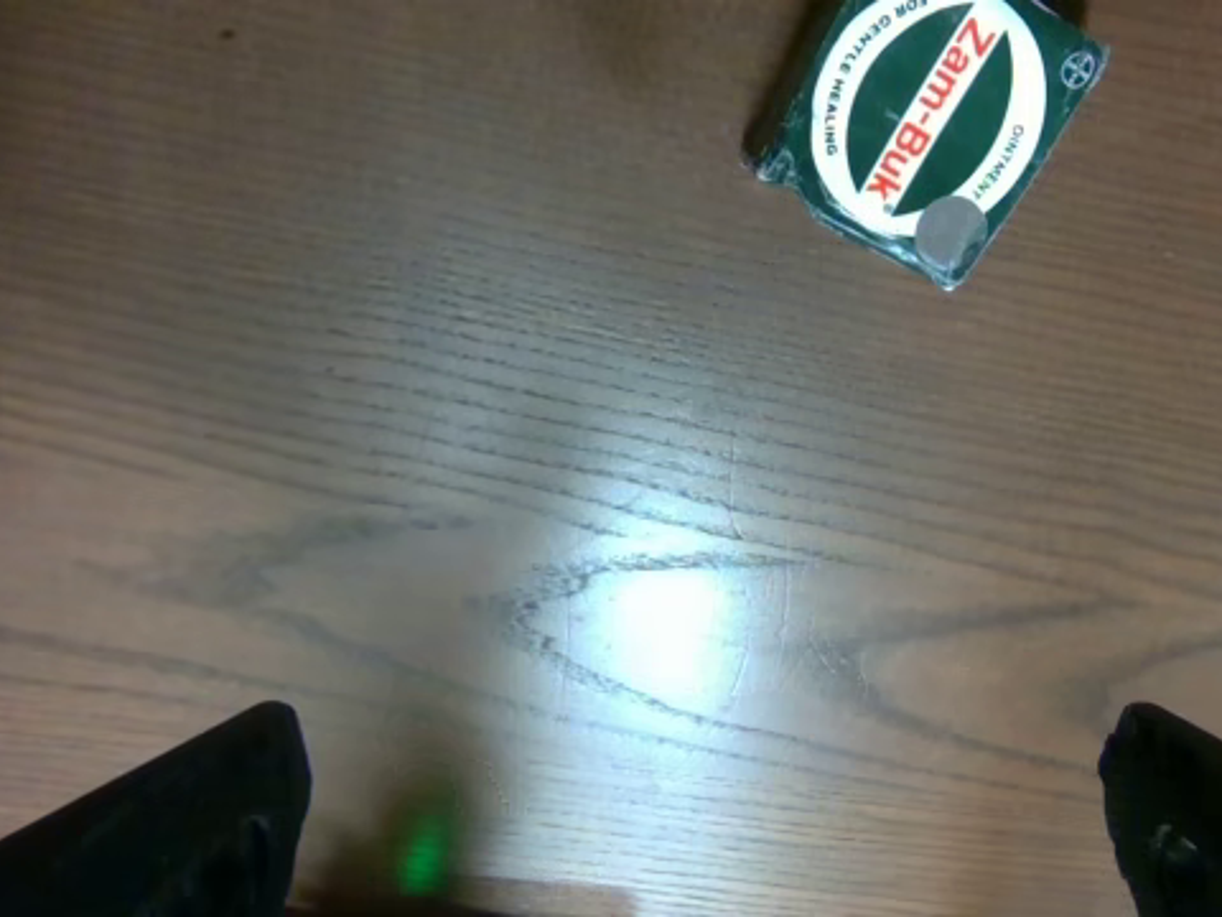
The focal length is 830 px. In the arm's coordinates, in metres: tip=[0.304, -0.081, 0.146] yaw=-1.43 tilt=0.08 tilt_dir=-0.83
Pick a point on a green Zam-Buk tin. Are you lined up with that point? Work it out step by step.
Green Zam-Buk tin: pixel (910, 131)
Spot straight below the gripper: (663, 356)
Gap right in the image ≈ 0.056 m
Gap up in the image ≈ 0.063 m
Image right, in the arm's axes = (cos(yaw), sin(yaw)) = (cos(-1.43), sin(-1.43)) = (0.140, -0.990)
Image up, in the arm's axes = (-sin(yaw), cos(yaw)) = (0.990, 0.140)
Move = gap right × image right + gap up × image up = 0.056 × (0.140, -0.990) + 0.063 × (0.990, 0.140) = (0.070, -0.047) m
Target = tip + move = (0.304, -0.081) + (0.070, -0.047) = (0.374, -0.128) m
Length of the move = √(0.070² + (-0.047)²) = 0.084 m
Lined up (within 0.02 m)? 0.084 ≥ 0.02, so no
